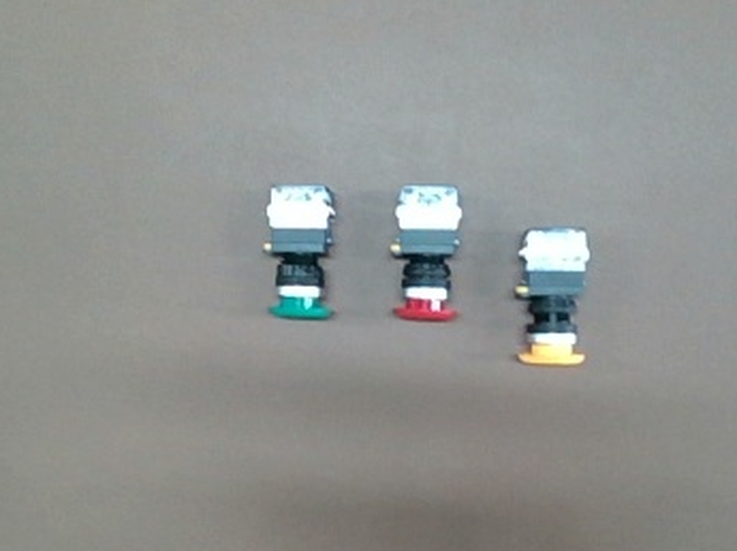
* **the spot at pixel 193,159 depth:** 52.4 centimetres
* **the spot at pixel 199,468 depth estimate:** 53.1 centimetres
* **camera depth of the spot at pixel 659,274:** 50.7 centimetres
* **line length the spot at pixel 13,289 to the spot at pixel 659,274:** 40.8 centimetres
